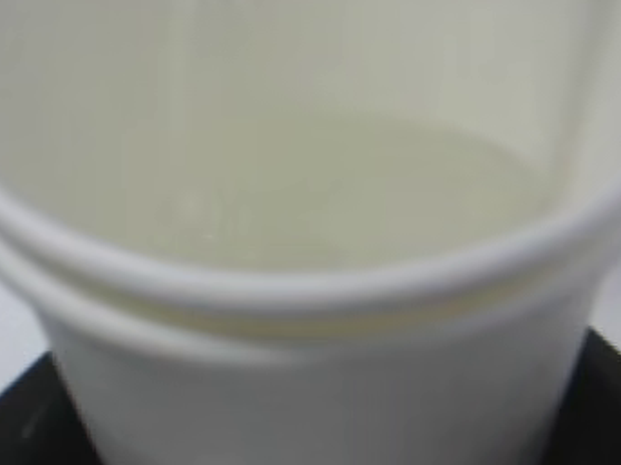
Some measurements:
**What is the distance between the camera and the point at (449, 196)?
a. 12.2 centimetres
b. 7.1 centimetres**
a.

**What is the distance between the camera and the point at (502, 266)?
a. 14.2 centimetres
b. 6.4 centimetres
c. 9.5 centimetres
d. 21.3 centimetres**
b.

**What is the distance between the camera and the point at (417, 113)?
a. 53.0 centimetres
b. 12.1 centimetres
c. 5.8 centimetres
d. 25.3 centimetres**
b.

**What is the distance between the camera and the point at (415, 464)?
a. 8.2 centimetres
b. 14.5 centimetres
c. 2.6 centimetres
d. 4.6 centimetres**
a.

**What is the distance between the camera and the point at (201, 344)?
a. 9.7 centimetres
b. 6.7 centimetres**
b.

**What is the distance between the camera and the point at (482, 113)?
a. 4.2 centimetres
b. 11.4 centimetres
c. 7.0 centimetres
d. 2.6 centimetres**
b.

